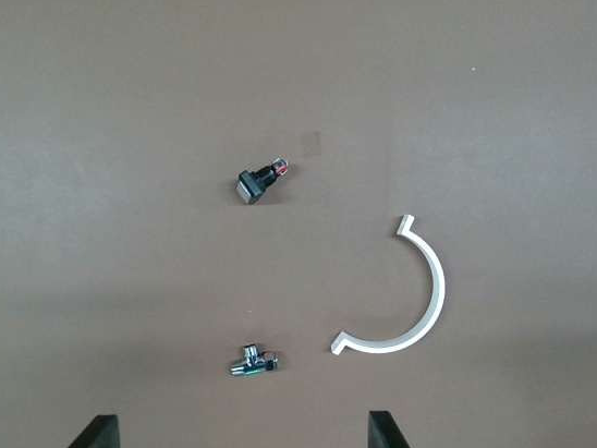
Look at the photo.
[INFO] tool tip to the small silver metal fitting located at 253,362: 380 mm.
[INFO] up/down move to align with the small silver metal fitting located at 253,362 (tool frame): 97 mm down.
